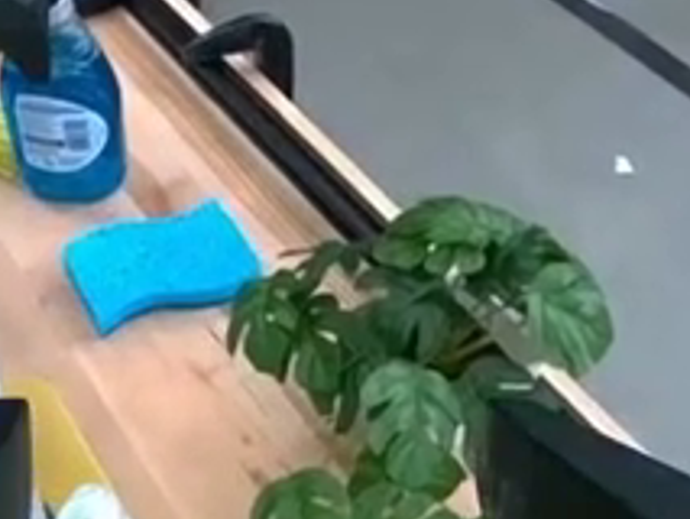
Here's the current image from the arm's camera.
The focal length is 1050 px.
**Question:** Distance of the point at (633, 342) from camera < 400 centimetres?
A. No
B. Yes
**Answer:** B

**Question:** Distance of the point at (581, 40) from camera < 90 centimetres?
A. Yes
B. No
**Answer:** B

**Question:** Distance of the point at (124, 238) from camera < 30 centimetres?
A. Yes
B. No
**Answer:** B

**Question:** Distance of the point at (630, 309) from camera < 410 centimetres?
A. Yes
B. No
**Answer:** A

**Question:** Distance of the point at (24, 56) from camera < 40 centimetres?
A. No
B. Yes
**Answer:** A

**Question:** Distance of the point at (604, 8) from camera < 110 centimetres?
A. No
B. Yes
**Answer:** A

